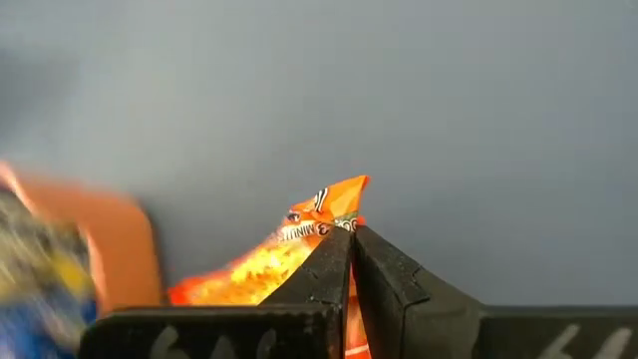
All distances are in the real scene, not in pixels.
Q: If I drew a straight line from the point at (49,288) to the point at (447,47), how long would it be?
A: About 22.2 cm
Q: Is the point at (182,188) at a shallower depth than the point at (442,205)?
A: No
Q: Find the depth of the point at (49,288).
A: About 14.4 cm
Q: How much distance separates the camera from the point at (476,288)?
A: About 15.3 cm
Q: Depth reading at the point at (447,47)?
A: About 16.5 cm
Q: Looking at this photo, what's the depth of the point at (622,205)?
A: About 14.0 cm
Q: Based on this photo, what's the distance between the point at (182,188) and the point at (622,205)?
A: About 22.6 cm
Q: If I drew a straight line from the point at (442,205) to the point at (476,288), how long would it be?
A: About 4.2 cm
